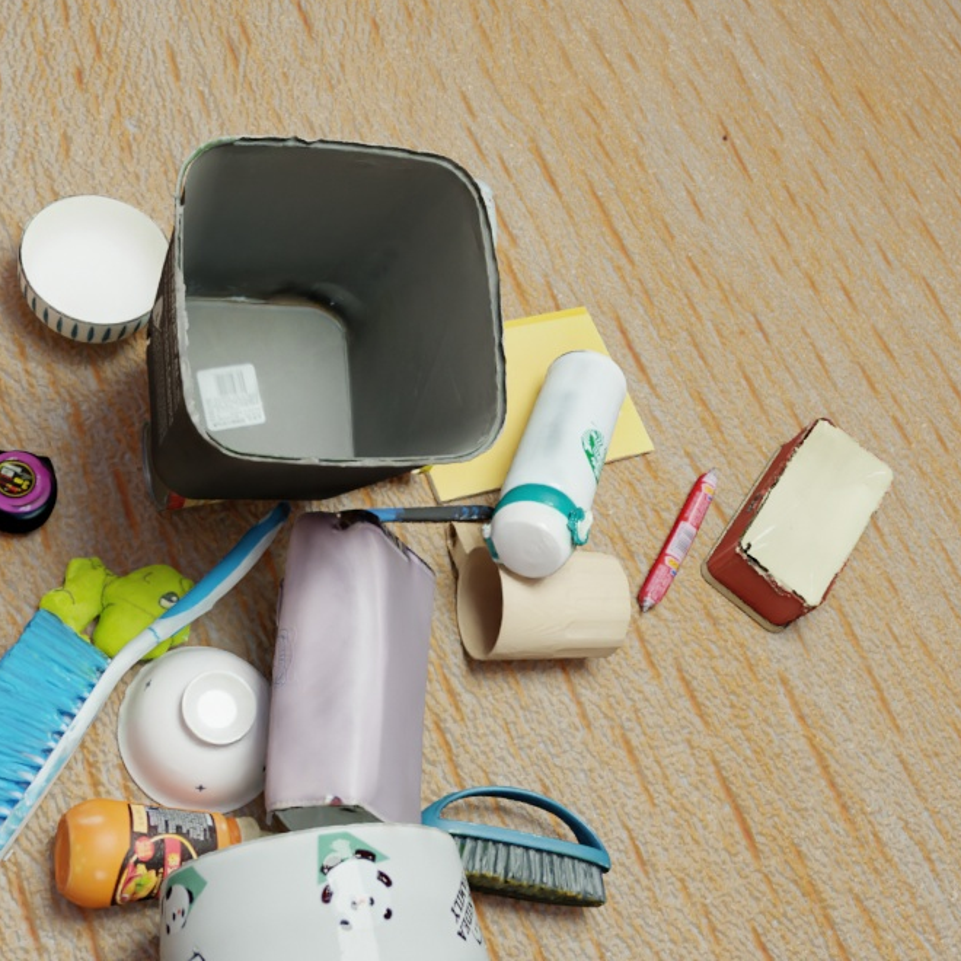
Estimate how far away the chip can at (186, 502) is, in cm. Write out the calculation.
Opposite edges: (143, 425), (415, 471)
True size across the line of sight ≈ 20.7 cm
Apparent size = √((415 − 143)² + (471 − 425)²) = 276 px
Focal length ≈ 1340 px
Depth = focal length × true size ÷ apparent size = 1340 × 20.7 ÷ 276 = 100.5 cm
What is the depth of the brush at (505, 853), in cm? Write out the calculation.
Opposite edges: (424, 824), (608, 854)
True size across the line of sight ≈ 12.8 cm
Apparent size = √((608 − 424)² + (854 − 824)²) = 186 px
Depth = focal length × true size ÷ apparent size = 1340 × 12.8 ÷ 186 = 92.2 cm
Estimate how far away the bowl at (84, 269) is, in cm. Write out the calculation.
Opposite edges: (18, 263), (163, 263)
True size across the line of sight ≈ 11.1 cm
Apparent size = 163 − 18 = 145 px
Depth = focal length × true size ÷ apparent size = 1340 × 11.1 ÷ 145 = 102.6 cm
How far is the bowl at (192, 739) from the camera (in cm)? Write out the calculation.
Opposite edges: (192, 645), (192, 810)
True size across the line of sight ≈ 11.1 cm
Apparent size = 810 − 645 = 165 px
Depth = focal length × true size ÷ apparent size = 1340 × 11.1 ÷ 165 = 90.1 cm
